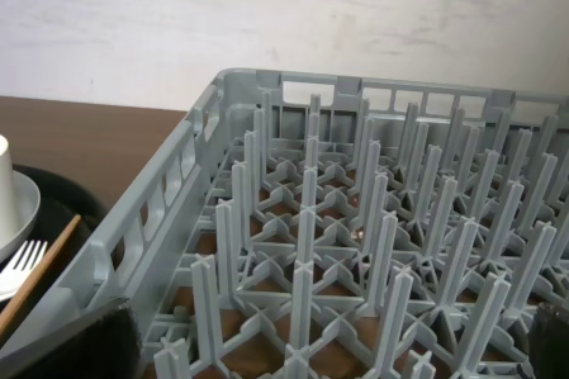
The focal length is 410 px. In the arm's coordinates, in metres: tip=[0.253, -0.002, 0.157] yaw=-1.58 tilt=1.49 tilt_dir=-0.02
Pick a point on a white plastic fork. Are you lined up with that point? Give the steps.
White plastic fork: at (28, 255)
Going straight down, the gripper lands: below the image
Offset right in the image ≈ -0.227 m
Offset up in the image ≈ 0.177 m
Image right, in the arm's axes = (cos(yaw), sin(yaw)) = (cos(-1.58), sin(-1.58)) = (-0.009, -1.000)
Image up, in the arm's axes = (-sin(yaw), cos(yaw)) = (1.000, -0.009)
Move = offset right × image right + offset up × image up = -0.227 × (-0.009, -1.000) + 0.177 × (1.000, -0.009) = (0.179, 0.225) m
Goal = tip + move = (0.253, -0.002) + (0.179, 0.225) = (0.432, 0.223) m
Distance to move = √(0.179² + 0.225²) = 0.288 m
Lined up (within 0.02 m)? 0.288 ≥ 0.02, so no
